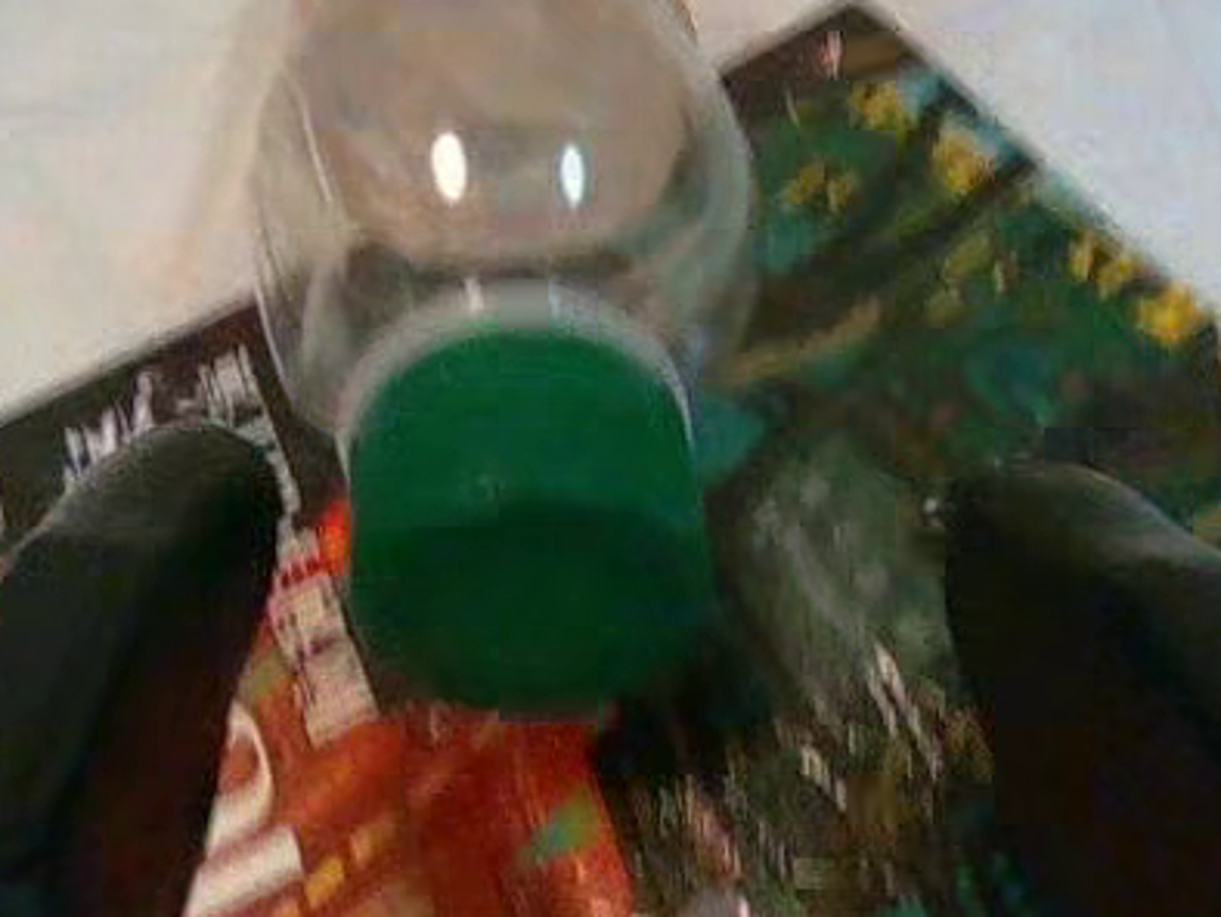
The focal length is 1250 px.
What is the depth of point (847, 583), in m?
0.16
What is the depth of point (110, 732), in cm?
6.4
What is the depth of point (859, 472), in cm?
16.8
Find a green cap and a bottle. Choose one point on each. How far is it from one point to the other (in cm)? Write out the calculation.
Green cap: at (531, 518), depth ≈ 9.4 cm
Bottle: at (503, 184), depth ≈ 11.3 cm
Offset across the image ≈ 2.8 cm
Depth offset = 11.3 - 9.4 = 1.9 cm
Total distance = √(offset across the image² + depth offset²) = √(2.8² + 1.9²) = 3.4 cm
